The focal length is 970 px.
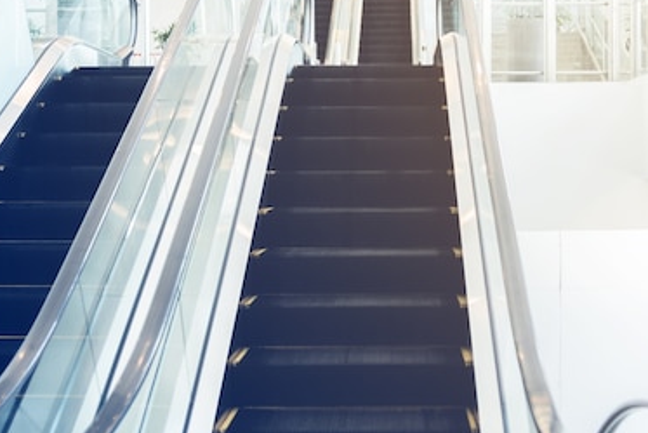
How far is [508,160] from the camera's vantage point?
306 inches

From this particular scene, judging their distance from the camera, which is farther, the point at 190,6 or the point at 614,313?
the point at 614,313

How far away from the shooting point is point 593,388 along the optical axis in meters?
11.2

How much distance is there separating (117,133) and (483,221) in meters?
2.45

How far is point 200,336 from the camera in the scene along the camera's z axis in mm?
3866

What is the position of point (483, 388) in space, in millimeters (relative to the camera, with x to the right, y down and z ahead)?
(621, 668, 3764)

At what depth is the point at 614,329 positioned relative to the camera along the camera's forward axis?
1125 centimetres

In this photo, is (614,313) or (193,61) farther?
(614,313)

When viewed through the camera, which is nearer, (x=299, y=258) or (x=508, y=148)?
(x=299, y=258)

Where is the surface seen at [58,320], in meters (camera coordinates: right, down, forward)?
(-0.87, 0.34, 3.25)

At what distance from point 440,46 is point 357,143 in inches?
74.1

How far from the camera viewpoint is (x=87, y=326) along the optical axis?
3.49 m

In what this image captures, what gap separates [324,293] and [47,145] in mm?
1994

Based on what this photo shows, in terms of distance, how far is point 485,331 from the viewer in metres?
3.98

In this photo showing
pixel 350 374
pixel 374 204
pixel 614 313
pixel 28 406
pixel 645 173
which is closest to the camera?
pixel 28 406

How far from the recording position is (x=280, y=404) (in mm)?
3991

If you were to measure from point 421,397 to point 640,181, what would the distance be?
436cm

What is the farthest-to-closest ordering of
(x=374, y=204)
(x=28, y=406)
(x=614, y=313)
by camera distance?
(x=614, y=313), (x=374, y=204), (x=28, y=406)

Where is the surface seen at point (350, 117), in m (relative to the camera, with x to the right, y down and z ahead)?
(0.16, -0.61, 5.97)

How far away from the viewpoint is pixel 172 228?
14.5 feet

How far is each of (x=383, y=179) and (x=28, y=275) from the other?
1.87 m

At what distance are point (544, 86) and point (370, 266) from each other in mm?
3725

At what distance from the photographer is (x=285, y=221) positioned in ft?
16.2
